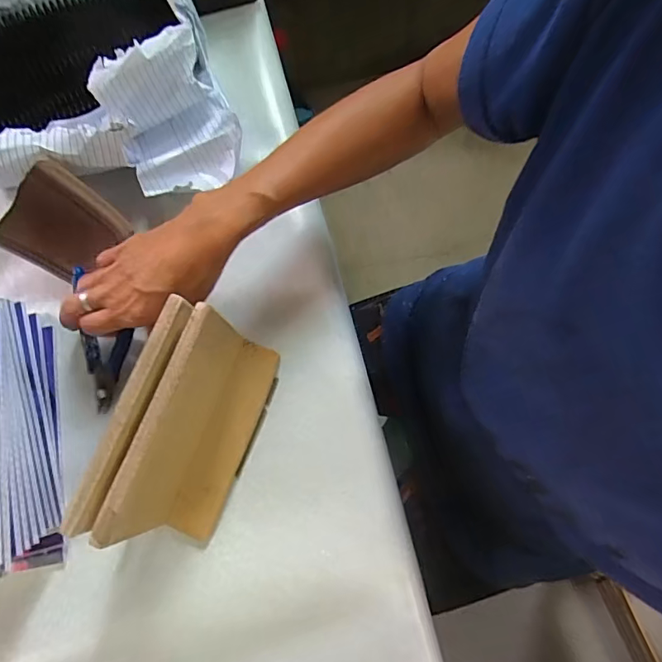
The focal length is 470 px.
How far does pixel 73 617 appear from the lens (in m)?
0.353

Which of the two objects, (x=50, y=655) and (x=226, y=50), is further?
(x=226, y=50)

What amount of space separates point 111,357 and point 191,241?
5.85 inches

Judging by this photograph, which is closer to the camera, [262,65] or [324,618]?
[324,618]

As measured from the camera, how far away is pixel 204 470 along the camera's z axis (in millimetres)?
372

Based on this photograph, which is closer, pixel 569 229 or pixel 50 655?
pixel 569 229

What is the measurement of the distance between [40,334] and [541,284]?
0.406 meters

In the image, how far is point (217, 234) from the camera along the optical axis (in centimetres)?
32.0

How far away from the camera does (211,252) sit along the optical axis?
325mm

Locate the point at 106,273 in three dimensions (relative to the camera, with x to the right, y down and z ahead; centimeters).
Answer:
(-17.4, -4.5, 35.2)

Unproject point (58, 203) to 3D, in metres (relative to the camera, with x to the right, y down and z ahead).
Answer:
(-0.228, -0.106, 0.379)

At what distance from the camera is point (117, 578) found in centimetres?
36.1

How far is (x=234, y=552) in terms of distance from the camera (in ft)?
1.192

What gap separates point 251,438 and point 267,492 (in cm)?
4.4

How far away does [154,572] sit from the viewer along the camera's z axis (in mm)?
361

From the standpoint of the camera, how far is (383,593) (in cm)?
36.0

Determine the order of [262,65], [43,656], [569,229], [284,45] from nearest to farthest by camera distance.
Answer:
[569,229] < [43,656] < [262,65] < [284,45]

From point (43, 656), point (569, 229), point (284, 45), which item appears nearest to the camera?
point (569, 229)

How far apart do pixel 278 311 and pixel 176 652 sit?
0.273 metres

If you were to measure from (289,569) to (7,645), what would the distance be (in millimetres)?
221

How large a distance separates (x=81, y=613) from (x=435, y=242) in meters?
1.173

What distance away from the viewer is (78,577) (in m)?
0.361

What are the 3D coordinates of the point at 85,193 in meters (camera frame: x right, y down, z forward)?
(-0.207, -0.116, 0.383)
